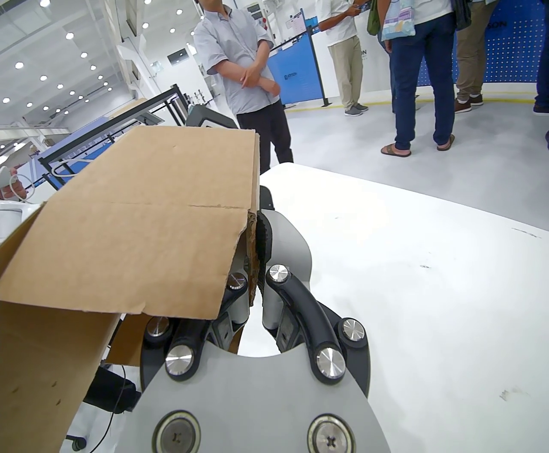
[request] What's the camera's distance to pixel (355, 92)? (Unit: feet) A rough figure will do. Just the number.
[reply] 9
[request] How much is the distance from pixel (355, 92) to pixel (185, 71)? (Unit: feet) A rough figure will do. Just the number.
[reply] 14
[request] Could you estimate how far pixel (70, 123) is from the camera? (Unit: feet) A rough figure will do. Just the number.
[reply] 16
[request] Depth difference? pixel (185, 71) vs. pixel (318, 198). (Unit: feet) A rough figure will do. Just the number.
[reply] 14
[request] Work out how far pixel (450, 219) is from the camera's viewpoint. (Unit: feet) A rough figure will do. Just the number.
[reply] 1
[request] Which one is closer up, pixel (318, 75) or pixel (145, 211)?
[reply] pixel (145, 211)
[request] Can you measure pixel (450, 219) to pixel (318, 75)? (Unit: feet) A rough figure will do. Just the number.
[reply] 12
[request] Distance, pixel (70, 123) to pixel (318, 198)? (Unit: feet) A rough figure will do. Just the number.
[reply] 23
